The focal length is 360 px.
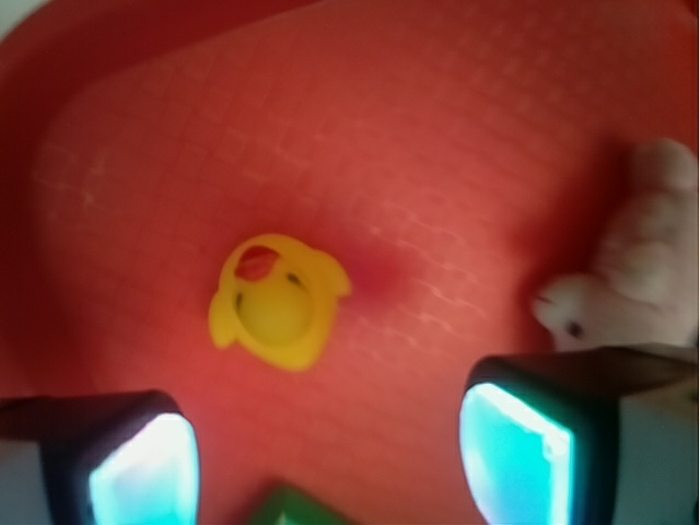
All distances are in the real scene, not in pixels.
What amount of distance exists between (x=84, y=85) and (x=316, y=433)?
0.397 feet

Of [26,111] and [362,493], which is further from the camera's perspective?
[362,493]

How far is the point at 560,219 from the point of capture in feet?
0.372

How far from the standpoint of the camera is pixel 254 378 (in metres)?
0.109

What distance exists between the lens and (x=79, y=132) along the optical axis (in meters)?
0.092

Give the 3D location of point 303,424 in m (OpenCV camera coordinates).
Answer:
(-0.009, 0.050, 0.114)

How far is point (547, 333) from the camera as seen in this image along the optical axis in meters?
0.120

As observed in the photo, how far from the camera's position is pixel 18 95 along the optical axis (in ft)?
0.273

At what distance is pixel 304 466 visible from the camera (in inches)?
4.58

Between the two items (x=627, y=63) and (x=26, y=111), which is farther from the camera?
(x=627, y=63)

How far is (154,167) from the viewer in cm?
9.6

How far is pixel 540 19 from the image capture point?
0.102 meters

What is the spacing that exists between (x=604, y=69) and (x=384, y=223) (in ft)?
0.292

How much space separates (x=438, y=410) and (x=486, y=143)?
3.42 inches

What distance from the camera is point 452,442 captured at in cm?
12.3

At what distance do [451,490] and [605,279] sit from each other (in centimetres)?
8.9

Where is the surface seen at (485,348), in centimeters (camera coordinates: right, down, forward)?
(5.0, 2.7, 11.8)

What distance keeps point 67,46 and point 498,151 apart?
0.122m

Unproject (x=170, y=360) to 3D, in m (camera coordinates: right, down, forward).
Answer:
(-0.048, 0.027, 0.105)
